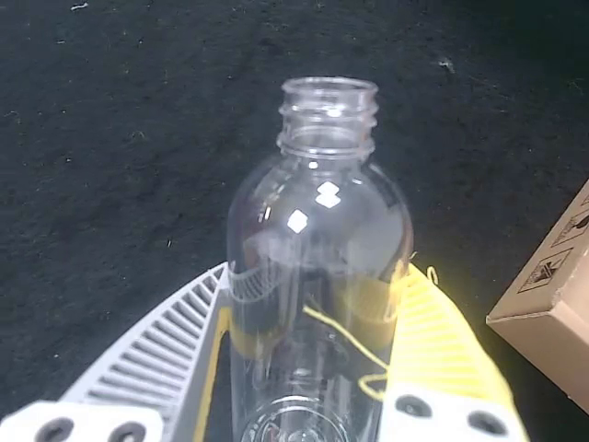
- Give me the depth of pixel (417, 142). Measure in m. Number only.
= 0.244
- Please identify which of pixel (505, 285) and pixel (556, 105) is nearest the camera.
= pixel (505, 285)
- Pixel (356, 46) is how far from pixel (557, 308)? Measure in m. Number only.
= 0.190
